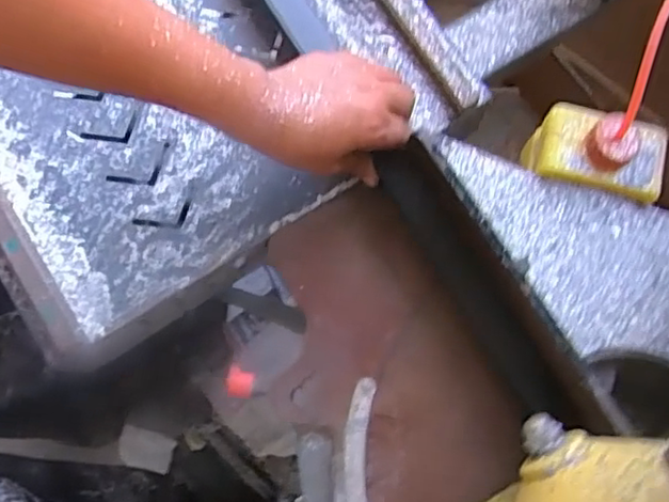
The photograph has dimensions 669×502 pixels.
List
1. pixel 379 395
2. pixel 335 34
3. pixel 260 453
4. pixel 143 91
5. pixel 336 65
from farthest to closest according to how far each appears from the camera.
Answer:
1. pixel 260 453
2. pixel 335 34
3. pixel 379 395
4. pixel 336 65
5. pixel 143 91

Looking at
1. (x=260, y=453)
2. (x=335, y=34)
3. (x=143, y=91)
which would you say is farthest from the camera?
(x=260, y=453)

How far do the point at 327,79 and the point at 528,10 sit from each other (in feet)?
0.845

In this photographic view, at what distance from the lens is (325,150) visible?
1.534 feet

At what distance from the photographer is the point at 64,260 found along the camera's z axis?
54.0 cm

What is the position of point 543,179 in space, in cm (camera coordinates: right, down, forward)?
(17.0, -5.8, 53.8)

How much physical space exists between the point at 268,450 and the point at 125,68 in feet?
2.737

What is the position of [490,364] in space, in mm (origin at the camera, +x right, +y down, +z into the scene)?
(117, 86, 503)

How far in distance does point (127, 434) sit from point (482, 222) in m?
0.886

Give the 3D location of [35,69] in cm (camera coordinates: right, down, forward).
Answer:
(-15.2, -9.3, 35.6)

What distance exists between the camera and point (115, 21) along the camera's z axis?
35.3 centimetres

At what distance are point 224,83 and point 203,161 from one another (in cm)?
15.8

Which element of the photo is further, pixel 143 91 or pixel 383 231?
pixel 383 231

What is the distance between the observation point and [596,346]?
1.573ft

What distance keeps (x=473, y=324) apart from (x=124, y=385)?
78.5 centimetres

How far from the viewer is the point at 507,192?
0.535 metres

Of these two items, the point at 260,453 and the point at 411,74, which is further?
the point at 260,453

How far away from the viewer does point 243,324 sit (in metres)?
1.115

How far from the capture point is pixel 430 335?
51.7cm

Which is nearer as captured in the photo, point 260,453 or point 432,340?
point 432,340

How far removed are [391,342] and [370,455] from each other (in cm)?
8.6

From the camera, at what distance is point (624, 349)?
0.475m

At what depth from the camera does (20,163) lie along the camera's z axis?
0.554 meters
